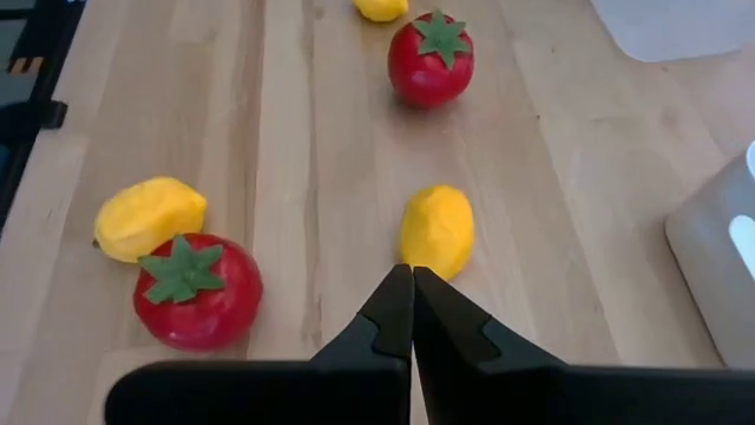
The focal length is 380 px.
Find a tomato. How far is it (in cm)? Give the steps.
Pixel: (197, 294)
Edges: (198, 234), (198, 350)
Apparent size = 350 - 234 = 116 px
Real size ≈ 6.2 cm
Distance from the camera = focal length · real size / apparent size = 380 · 6.2 / 116 = 20.3 cm
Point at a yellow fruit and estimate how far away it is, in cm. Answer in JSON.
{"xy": [153, 211], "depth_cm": 23.7}
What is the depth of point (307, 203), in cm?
28.8
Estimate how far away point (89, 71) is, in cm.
34.9
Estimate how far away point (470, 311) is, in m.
0.077
